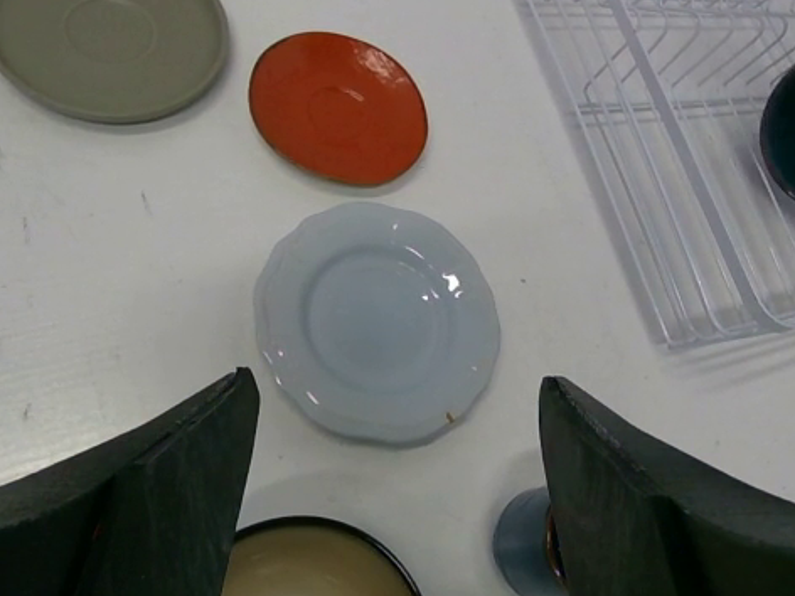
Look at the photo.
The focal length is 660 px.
Prompt: Work out whether the pale blue-white plate located at (378,322) or the dish rack is the more distant one.
(A) the dish rack
(B) the pale blue-white plate
Response: (A)

Prompt: narrower than 2 inches, the pale blue-white plate located at (378,322)?
(A) Yes
(B) No
Response: (B)

Prompt: Estimate how far from the lens the orange-red plate located at (332,101) is.
(A) 18 inches
(B) 37 inches
(C) 26 inches
Response: (A)

Prompt: Please determine how far apart the orange-red plate located at (332,101) and the dish rack located at (669,14) are.
(A) 14 inches
(B) 10 inches
Response: (A)

Prompt: I'm wondering whether the orange-red plate located at (332,101) is less wide than 3 inches.
(A) Yes
(B) No
Response: (B)

